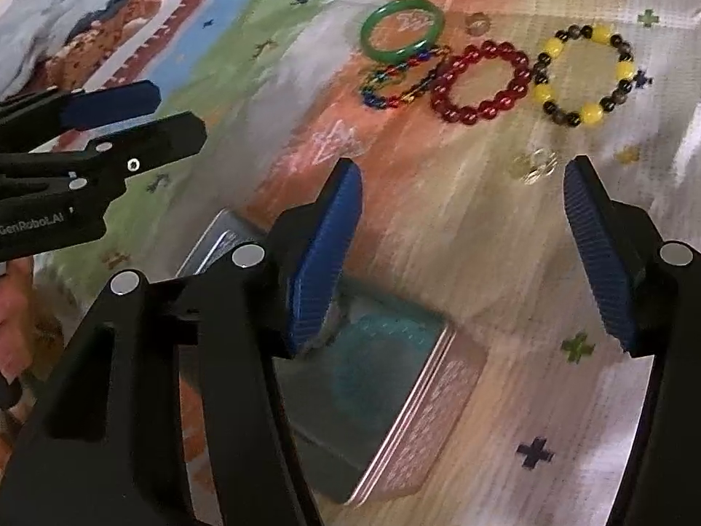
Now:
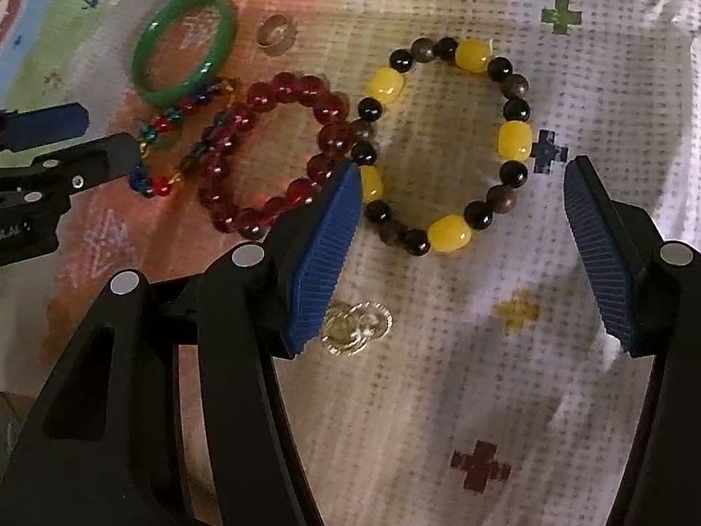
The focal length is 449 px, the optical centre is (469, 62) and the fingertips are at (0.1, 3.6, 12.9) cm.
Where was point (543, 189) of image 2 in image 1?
[640, 95]
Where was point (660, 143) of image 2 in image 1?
out of view
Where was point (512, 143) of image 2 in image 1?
[624, 72]
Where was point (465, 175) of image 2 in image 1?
[599, 88]
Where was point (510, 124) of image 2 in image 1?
[623, 64]
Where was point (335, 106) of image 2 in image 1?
[523, 57]
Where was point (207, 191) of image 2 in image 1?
[436, 100]
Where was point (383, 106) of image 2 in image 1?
[552, 57]
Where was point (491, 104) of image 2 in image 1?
[612, 56]
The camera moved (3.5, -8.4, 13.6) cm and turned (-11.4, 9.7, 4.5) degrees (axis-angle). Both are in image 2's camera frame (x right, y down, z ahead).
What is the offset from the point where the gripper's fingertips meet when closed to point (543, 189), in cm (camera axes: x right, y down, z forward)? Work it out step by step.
In image 1: (640, 95)
Lens distortion: small
With the camera's turn undone = (640, 95) rotated by (11.4, -9.7, -4.5) degrees = (557, -4)
Parallax in y = -4 − 189 = -193 px
Pixels from centre = -4 − 62 = -66 px
Depth = (focal length × move down − pixels from centre × move ahead) / parallax = (449 × (-8.4) − (-66) × 13.6) / (-193) = (-3771.6 − (-897.6)) / (-193) = -2874 / (-193) = 14.9 cm
Right of the camera ≈ 2.6 cm
Down from the camera ≈ 4.4 cm
From the fingertips = (right, down, depth) − fingertips = (2.6, 4.4, 14.9) − (0.1, 3.6, 12.9) = (2.5, 0.8, 2.0) cm
Is that point where the fingertips would close? no
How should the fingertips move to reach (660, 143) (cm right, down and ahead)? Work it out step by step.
In image 1: out of view, so can't triangulate
Depth by eye ≈ 14.8 cm
Right of the camera ≈ 6.8 cm
Down from the camera ≈ 2.9 cm
From the fingertips = (right, down, depth) − fingertips = (6.8, 2.9, 14.8) − (0.1, 3.6, 12.9) = (6.7, -0.7, 1.9) cm
Is that point where the fingertips would close? no
